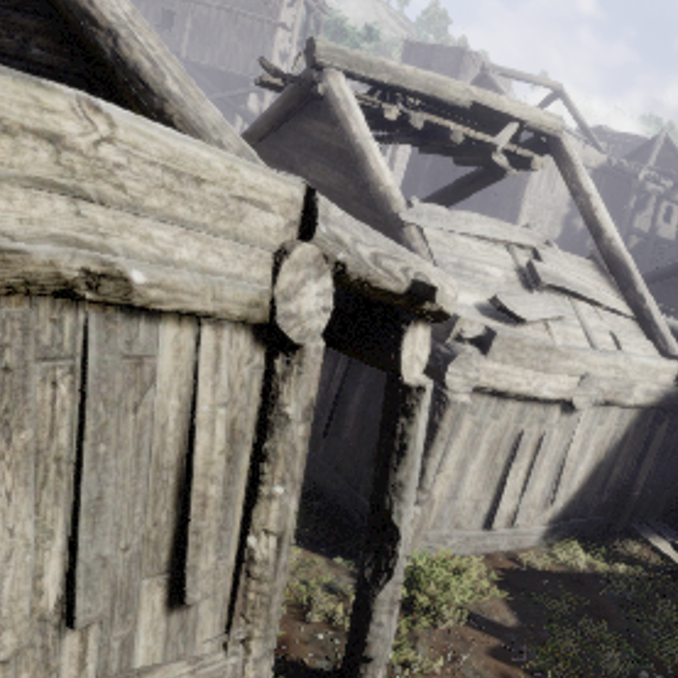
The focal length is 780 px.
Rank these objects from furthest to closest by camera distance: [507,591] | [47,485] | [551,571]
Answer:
[551,571], [507,591], [47,485]

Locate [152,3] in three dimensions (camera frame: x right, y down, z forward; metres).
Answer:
(-8.92, -16.65, 44.65)

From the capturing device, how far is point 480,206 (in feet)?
131

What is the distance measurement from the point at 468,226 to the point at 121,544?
331 inches

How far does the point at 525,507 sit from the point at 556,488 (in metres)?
0.66

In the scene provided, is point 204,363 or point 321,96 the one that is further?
point 321,96

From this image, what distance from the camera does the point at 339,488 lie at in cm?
1122

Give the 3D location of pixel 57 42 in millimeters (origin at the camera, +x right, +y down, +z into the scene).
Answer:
(-1717, -1827, 5649)

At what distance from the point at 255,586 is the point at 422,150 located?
43.3 ft

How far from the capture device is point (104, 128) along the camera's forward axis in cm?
363

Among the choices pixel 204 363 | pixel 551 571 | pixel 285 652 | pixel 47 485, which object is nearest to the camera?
pixel 47 485

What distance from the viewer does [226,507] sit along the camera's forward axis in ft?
16.1

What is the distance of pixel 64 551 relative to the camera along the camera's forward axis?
3.95 meters

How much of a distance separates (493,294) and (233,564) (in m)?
6.80

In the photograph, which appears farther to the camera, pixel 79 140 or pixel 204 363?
pixel 204 363

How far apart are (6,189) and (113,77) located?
81.7 inches

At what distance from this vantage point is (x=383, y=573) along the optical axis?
7115 millimetres

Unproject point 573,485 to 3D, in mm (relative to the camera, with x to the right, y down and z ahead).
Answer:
(3796, 2366, 12001)

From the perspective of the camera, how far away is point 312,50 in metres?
12.7

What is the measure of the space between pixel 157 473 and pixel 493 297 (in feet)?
22.7

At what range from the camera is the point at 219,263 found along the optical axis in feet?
13.9

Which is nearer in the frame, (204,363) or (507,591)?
(204,363)

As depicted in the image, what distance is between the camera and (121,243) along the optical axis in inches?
146
